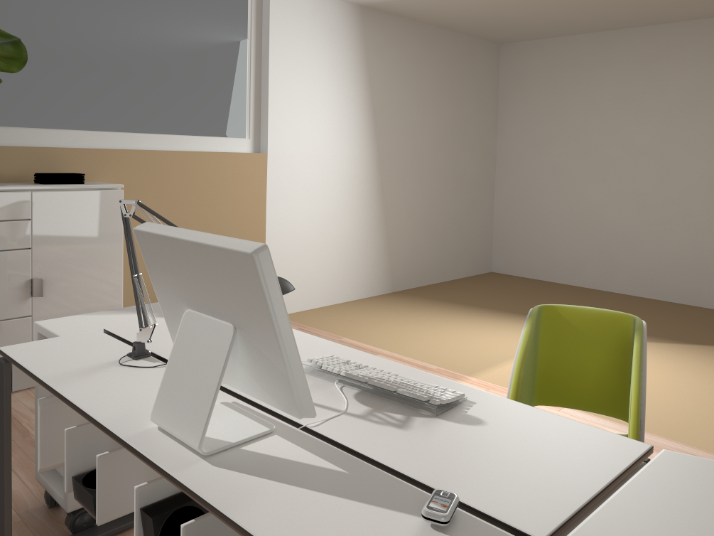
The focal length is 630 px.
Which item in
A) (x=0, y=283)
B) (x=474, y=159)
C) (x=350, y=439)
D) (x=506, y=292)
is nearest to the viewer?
(x=350, y=439)

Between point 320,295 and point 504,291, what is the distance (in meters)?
1.96

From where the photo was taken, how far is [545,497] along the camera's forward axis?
1164 millimetres

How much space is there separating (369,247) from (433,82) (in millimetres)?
1817

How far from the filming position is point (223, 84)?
4.56 meters

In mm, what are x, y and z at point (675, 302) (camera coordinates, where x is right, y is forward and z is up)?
(3015, 5983, -319)

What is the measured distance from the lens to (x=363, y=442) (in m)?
1.36

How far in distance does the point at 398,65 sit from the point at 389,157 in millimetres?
875

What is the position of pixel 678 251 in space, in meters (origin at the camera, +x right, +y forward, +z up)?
(3.02, 5.90, 0.16)

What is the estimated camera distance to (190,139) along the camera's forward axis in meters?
4.42

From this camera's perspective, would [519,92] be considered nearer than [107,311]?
No

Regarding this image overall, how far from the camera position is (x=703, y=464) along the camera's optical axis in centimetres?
130

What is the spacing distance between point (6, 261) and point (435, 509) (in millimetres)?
2971

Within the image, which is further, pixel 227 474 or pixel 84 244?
pixel 84 244

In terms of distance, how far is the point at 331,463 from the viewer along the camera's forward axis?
1.27 metres

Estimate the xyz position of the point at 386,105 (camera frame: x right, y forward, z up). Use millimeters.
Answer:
(272, 5688, 1507)

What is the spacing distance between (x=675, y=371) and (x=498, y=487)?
11.0 feet

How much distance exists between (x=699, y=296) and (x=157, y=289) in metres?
5.66

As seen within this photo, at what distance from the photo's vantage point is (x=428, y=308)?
18.1ft

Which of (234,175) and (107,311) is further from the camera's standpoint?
(234,175)

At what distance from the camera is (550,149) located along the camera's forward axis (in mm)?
6654

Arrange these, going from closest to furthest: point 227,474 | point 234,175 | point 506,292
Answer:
point 227,474
point 234,175
point 506,292

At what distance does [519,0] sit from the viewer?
16.3ft
